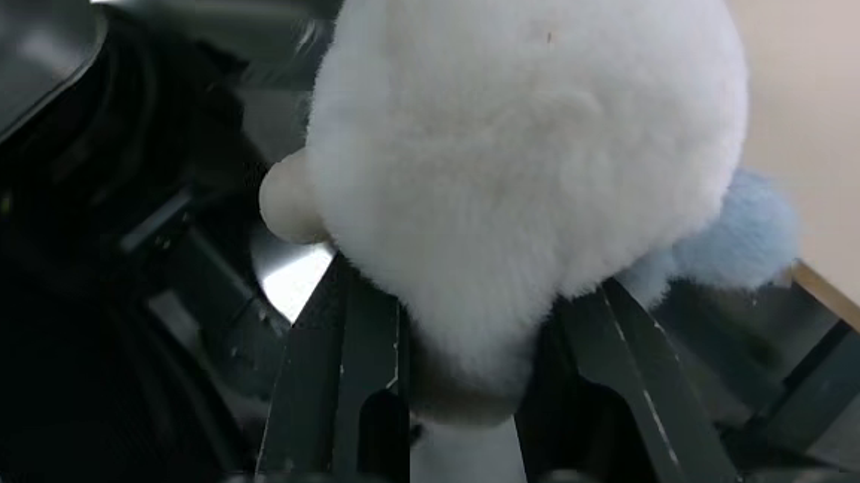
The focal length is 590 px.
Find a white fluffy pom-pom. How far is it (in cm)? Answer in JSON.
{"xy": [535, 102], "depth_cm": 6.1}
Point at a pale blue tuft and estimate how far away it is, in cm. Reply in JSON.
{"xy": [751, 231], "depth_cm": 7.0}
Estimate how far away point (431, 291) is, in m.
0.067
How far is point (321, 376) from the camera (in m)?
0.063
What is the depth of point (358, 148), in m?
0.069
